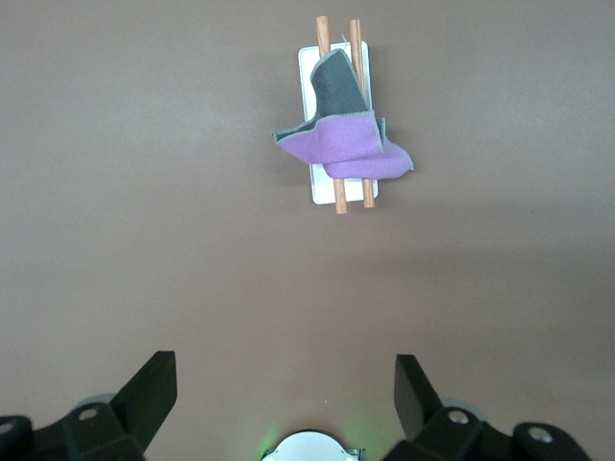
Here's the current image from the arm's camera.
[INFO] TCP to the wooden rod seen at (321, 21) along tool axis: 12.1 in
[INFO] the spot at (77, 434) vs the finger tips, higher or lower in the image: lower
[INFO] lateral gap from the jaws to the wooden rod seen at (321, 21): 0.9 in to the right
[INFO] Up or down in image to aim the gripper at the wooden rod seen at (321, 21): up
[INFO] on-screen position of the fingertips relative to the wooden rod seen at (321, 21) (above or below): below
